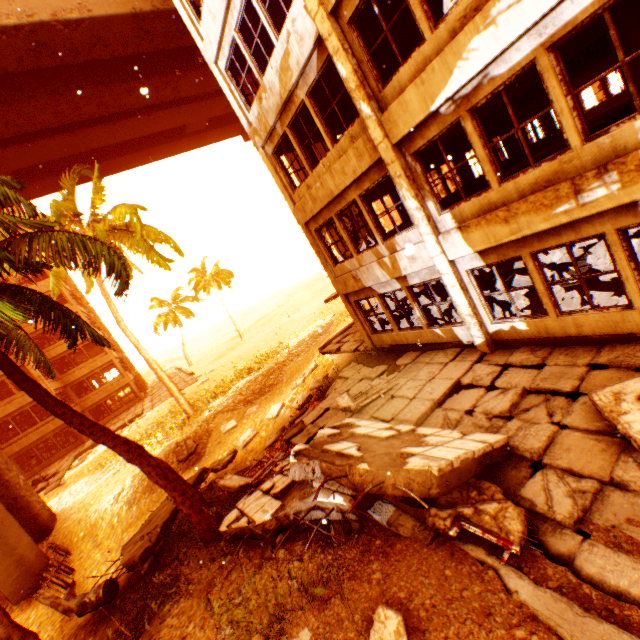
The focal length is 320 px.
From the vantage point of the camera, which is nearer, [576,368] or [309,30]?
[576,368]

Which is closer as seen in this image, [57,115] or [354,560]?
[354,560]

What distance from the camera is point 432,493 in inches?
155

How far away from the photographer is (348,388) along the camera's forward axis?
11359mm

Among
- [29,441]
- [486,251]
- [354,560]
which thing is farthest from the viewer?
[29,441]

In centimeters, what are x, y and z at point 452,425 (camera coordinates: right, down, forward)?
(273, 217, 659)

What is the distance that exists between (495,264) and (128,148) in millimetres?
23813

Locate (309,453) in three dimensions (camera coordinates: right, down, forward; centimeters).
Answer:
(-18, 224, 537)

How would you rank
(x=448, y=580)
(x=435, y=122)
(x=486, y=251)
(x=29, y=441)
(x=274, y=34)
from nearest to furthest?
(x=448, y=580) → (x=435, y=122) → (x=486, y=251) → (x=274, y=34) → (x=29, y=441)

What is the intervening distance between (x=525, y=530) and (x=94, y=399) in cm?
3949

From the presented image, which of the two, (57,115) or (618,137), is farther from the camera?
(57,115)

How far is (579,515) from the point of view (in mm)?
3908

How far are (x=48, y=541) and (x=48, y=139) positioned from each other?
1958cm

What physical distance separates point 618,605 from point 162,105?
25.2 metres

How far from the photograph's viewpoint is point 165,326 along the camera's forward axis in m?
41.5

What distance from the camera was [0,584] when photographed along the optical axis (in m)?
12.1

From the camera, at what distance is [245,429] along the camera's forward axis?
15531 millimetres

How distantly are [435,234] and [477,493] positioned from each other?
5586mm

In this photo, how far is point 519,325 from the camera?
7.52 metres

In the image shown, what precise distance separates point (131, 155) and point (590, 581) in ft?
89.5

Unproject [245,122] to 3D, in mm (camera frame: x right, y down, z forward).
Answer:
(-2612, -6924, 11219)

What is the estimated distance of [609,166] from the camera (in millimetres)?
4844

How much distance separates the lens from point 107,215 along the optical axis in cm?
1738
